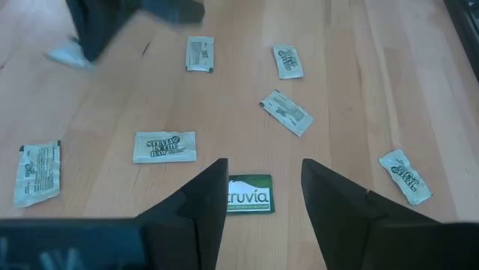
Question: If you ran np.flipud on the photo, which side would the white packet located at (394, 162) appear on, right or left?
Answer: right

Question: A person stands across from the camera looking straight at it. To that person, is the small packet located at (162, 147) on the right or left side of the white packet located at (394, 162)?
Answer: right

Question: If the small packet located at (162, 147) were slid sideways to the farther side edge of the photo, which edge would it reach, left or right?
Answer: right

